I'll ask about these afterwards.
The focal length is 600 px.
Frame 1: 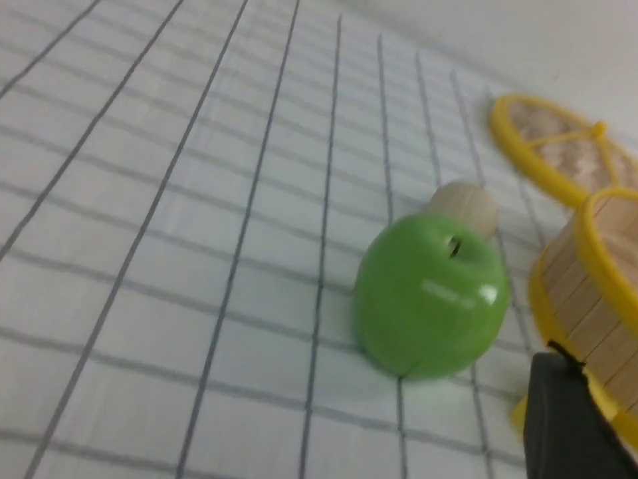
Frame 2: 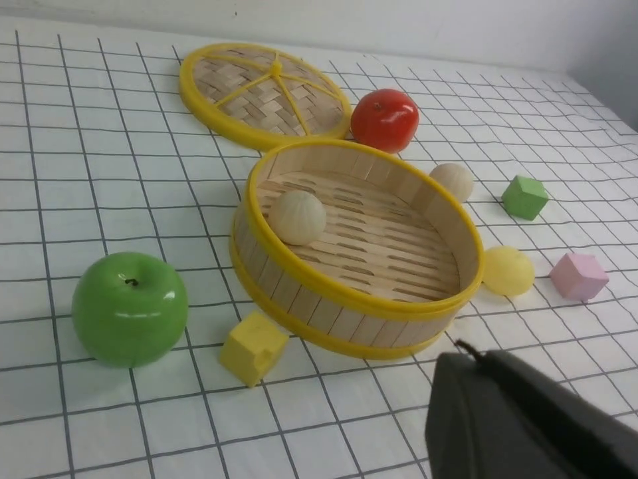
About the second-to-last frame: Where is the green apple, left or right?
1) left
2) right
2) right
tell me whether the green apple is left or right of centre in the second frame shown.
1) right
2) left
2) left
